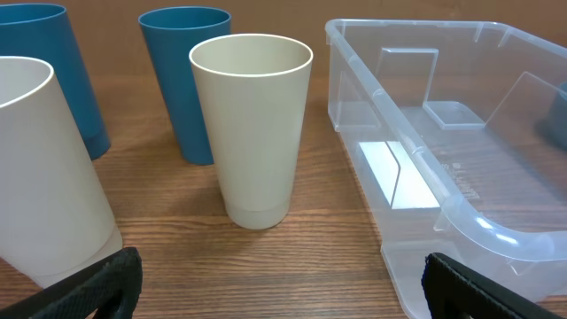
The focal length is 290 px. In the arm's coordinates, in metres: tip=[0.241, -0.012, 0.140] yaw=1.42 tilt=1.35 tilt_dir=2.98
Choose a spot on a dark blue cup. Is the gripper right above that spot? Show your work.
Dark blue cup: at (36, 31)
Going straight down, the gripper lands: below the image
Gap right in the image ≈ -0.227 m
Gap up in the image ≈ 0.222 m
Image right, in the arm's axes = (cos(yaw), sin(yaw)) = (cos(1.42), sin(1.42)) = (0.150, 0.989)
Image up, in the arm's axes = (-sin(yaw), cos(yaw)) = (-0.989, 0.150)
Move = gap right * image right + gap up * image up = -0.227 * (0.150, 0.989) + 0.222 * (-0.989, 0.150) = (-0.254, -0.191) m
New position = tip + move = (0.241, -0.012) + (-0.254, -0.191) = (-0.013, -0.203) m
Distance to move = sqrt((-0.254)^2 + (-0.191)^2) = 0.318 m
Lined up (within 0.02 m)? 0.318 >= 0.02, so no
